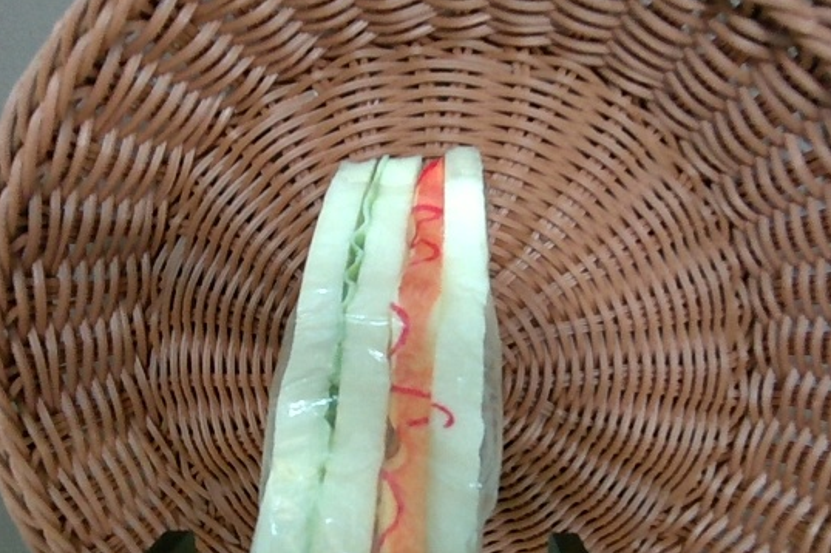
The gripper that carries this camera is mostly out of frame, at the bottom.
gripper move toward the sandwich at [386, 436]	Right 0.4 centimeters, then up 3.8 centimeters, then back 2.3 centimeters.
